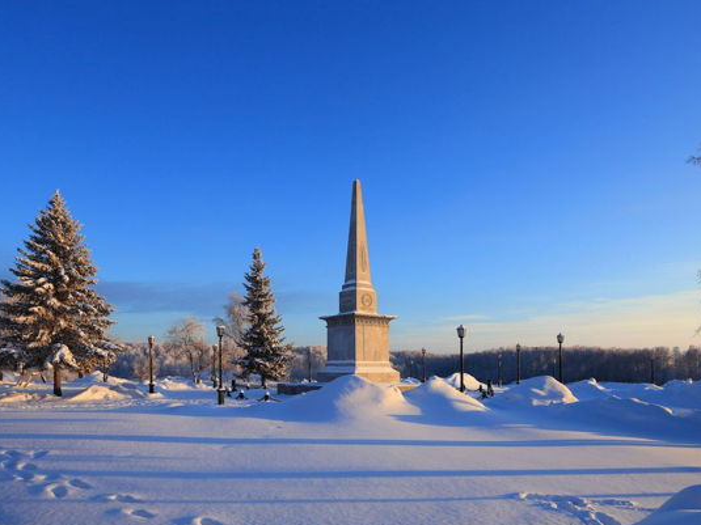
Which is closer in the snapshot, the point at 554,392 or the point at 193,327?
the point at 554,392

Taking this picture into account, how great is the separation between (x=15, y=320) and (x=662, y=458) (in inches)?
1056

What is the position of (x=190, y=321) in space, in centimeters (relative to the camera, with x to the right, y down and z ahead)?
(-1962, 728, 5873)

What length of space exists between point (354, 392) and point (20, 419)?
9.35 m

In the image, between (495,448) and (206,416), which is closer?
(495,448)

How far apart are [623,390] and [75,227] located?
37.5 m

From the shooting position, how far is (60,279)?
25.7 metres

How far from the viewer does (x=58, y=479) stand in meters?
7.08

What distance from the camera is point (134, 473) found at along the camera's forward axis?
7472mm

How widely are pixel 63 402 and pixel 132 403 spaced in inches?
129

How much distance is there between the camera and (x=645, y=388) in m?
32.1

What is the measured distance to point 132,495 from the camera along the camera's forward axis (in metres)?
6.39

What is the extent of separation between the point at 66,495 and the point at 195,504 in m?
1.84

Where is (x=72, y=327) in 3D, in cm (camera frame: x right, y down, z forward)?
(-1458, 346, 2526)

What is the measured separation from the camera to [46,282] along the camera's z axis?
81.6ft

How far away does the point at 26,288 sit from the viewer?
2452 cm

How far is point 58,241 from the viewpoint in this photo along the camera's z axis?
26080 millimetres

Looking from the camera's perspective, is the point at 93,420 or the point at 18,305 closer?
the point at 93,420

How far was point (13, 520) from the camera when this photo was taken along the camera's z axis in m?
5.49

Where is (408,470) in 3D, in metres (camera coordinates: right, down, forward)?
(0.95, 3.43, 7.75)

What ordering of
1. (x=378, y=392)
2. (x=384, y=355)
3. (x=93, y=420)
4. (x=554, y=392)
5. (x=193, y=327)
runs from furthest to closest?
(x=193, y=327) > (x=384, y=355) > (x=554, y=392) > (x=378, y=392) > (x=93, y=420)

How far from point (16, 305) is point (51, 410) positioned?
10407 millimetres

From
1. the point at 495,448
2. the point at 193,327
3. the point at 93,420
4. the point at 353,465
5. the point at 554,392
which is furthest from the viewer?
the point at 193,327
